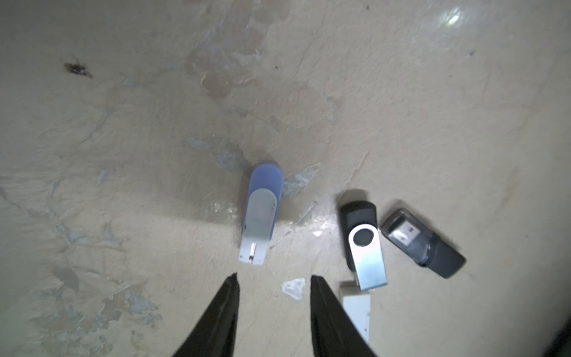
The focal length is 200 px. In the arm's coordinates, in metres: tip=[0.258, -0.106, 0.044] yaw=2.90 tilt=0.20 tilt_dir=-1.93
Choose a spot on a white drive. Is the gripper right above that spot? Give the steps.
White drive: at (355, 306)
Where the gripper would land: (278, 244)
Offset right in the image: about 0.051 m
Offset up in the image: about -0.041 m
Image right, in the arm's axes = (cos(yaw), sin(yaw)) = (cos(2.90), sin(2.90)) = (-0.971, 0.239)
Image up, in the arm's axes = (-sin(yaw), cos(yaw)) = (-0.239, -0.971)
Move = offset right * image right + offset up * image up = 0.051 * (-0.971, 0.239) + (-0.041) * (-0.239, -0.971) = (-0.040, 0.052) m
Target = tip + move = (0.258, -0.106) + (-0.040, 0.052) = (0.218, -0.054) m
Length of the move = sqrt((-0.040)^2 + 0.052^2) = 0.066 m
Lined up (within 0.02 m)? 0.066 >= 0.02, so no
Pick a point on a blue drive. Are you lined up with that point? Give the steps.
Blue drive: at (263, 214)
Where the gripper would land: (278, 244)
Offset right in the image: about -0.009 m
Offset up in the image: about 0.025 m
Image right, in the arm's axes = (cos(yaw), sin(yaw)) = (cos(2.90), sin(2.90)) = (-0.971, 0.239)
Image up, in the arm's axes = (-sin(yaw), cos(yaw)) = (-0.239, -0.971)
Move = offset right * image right + offset up * image up = -0.009 * (-0.971, 0.239) + 0.025 * (-0.239, -0.971) = (0.003, -0.026) m
Target = tip + move = (0.258, -0.106) + (0.003, -0.026) = (0.261, -0.132) m
Length of the move = sqrt(0.003^2 + (-0.026)^2) = 0.026 m
Lined up (within 0.02 m)? 0.026 >= 0.02, so no
